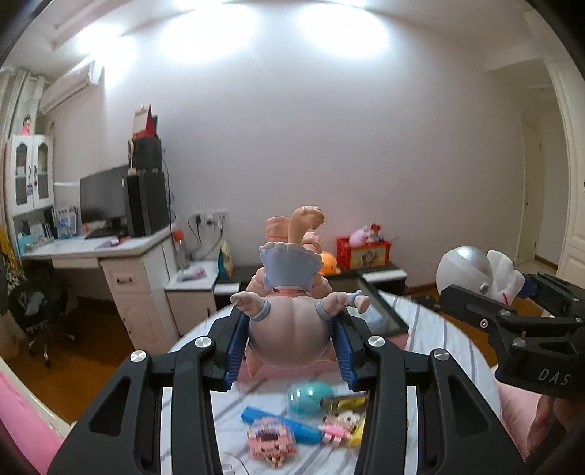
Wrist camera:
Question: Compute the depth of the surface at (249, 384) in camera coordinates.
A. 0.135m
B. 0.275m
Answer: B. 0.275m

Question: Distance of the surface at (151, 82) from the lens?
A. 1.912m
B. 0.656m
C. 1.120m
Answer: C. 1.120m

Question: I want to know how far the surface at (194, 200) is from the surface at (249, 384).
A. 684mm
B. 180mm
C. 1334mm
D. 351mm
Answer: C. 1334mm

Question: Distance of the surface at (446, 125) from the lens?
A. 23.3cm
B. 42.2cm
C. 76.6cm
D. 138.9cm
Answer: D. 138.9cm

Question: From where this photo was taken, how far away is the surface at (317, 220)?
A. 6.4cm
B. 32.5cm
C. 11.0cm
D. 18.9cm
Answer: C. 11.0cm

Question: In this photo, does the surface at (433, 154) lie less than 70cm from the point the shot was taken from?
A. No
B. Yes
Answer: A. No

